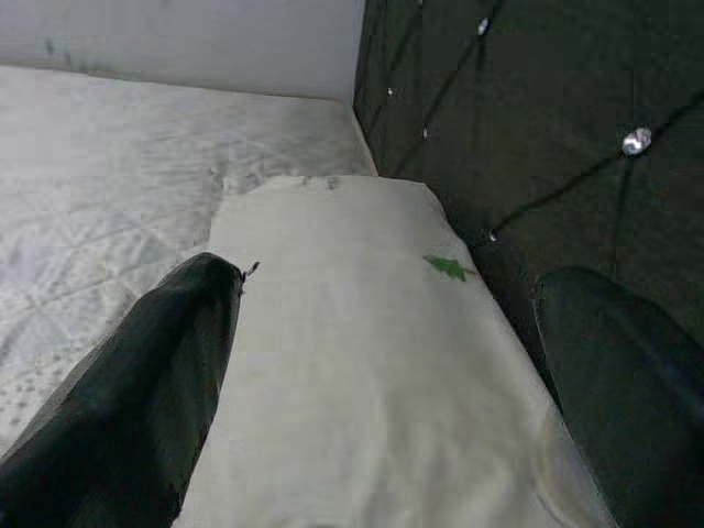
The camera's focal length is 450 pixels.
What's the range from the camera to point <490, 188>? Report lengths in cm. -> 48.6 cm
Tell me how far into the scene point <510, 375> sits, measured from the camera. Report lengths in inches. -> 13.3 in
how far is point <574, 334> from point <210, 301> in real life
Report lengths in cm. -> 6.9 cm
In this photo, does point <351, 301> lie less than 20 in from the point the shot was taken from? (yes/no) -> Yes
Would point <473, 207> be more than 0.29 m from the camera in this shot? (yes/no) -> Yes
